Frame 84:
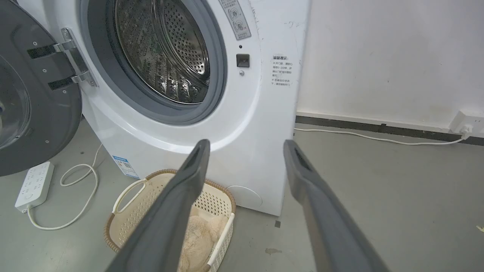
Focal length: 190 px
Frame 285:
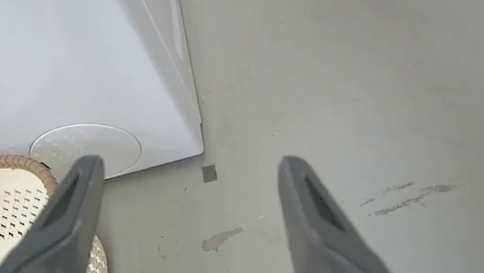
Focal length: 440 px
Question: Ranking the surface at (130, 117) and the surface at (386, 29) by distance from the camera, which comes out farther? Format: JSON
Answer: {"value": "surface at (386, 29)"}

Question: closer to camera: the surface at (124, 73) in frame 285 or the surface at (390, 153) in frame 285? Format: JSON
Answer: {"value": "surface at (124, 73) in frame 285"}

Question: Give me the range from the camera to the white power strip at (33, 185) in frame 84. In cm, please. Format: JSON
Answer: {"value_cm": 71.2}

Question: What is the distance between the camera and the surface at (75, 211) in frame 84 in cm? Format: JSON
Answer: {"value_cm": 64.9}

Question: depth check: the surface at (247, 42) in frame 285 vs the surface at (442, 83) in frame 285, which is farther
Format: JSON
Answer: {"value": "surface at (247, 42) in frame 285"}

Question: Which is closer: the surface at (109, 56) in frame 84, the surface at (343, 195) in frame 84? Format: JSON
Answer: {"value": "surface at (109, 56) in frame 84"}

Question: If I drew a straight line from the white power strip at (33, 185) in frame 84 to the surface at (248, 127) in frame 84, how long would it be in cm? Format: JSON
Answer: {"value_cm": 94.4}

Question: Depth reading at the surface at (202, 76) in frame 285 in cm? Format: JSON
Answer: {"value_cm": 59.3}

